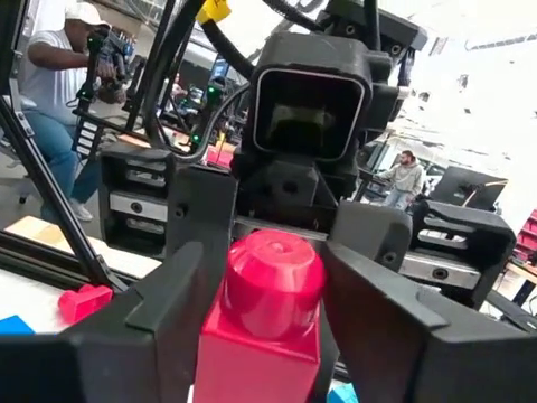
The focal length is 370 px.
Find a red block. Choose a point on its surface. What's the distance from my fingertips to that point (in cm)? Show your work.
Where the fingertips would meet: at (259, 264), depth ≈ 10.9 cm
Red block: at (260, 348), depth ≈ 8.5 cm
Ahead = object depth - fingertip depth = 8.5 - 10.9 = -2.4 cm
Right of the fingertips ≈ -0.2 cm
Down from the fingertips ≈ 1.6 cm
Straight-line distance = sqrt(ahead^2 + right^2 + down^2) = sqrt((-2.4)^2 + (-0.2)^2 + 1.6^2) = 2.9 cm
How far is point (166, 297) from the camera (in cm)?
7.1
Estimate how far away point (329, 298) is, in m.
0.10
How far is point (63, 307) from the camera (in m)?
0.48
